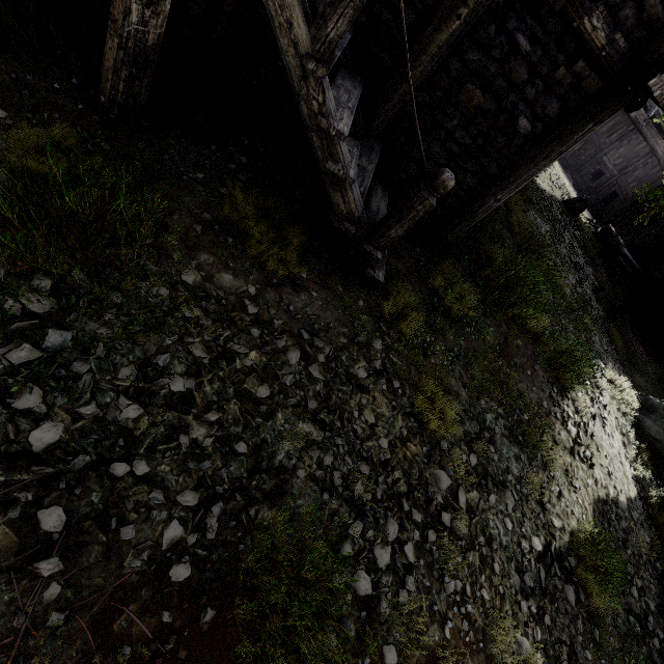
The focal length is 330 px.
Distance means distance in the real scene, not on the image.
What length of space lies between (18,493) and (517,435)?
6467mm

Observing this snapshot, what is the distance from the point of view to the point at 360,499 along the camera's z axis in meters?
3.49

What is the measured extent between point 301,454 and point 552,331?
750cm

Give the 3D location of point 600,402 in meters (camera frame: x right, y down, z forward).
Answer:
(6.57, 1.72, 8.13)

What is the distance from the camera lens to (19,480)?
2.10m

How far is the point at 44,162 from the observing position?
2.88 meters

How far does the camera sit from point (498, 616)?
3.74 m

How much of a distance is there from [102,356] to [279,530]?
2.08 m

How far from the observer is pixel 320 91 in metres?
3.37

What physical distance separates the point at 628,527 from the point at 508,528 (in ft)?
13.3

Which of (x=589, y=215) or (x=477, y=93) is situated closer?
(x=477, y=93)

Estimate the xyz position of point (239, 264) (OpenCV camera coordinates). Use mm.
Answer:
(-1089, -797, 3895)

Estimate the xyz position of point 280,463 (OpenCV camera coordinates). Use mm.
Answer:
(-489, 1251, 3164)

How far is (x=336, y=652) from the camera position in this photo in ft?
8.75

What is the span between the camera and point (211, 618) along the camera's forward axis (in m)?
2.36

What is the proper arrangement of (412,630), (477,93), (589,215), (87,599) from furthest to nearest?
(589,215) > (477,93) > (412,630) > (87,599)

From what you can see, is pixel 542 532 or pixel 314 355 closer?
pixel 314 355

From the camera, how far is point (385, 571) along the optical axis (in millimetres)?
3316

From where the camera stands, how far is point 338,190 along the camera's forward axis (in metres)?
4.12

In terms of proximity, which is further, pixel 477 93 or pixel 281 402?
pixel 477 93

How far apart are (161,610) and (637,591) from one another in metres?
8.25

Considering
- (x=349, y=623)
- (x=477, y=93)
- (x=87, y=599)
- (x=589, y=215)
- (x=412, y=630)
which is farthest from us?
(x=589, y=215)

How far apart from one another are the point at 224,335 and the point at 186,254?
0.99 m
